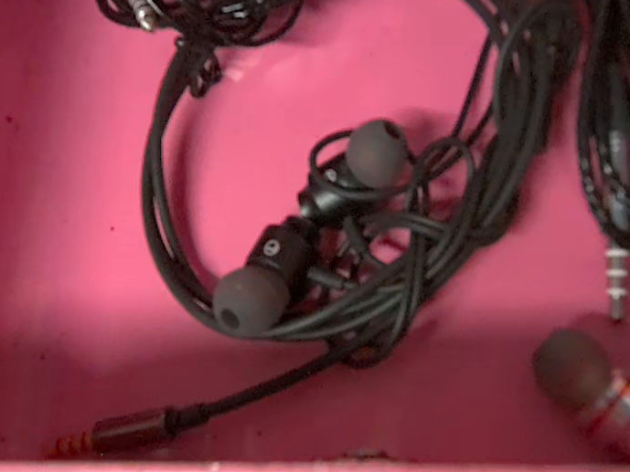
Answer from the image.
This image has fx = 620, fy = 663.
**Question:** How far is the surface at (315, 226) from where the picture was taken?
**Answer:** 4.7 in

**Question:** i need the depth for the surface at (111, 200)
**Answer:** 5.8 in

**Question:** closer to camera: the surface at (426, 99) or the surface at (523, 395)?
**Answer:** the surface at (523, 395)

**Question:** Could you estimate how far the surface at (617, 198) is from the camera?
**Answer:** 4.0 in

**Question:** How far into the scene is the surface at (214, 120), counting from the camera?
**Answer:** 5.7 in

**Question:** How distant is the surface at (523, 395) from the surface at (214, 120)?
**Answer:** 3.4 in

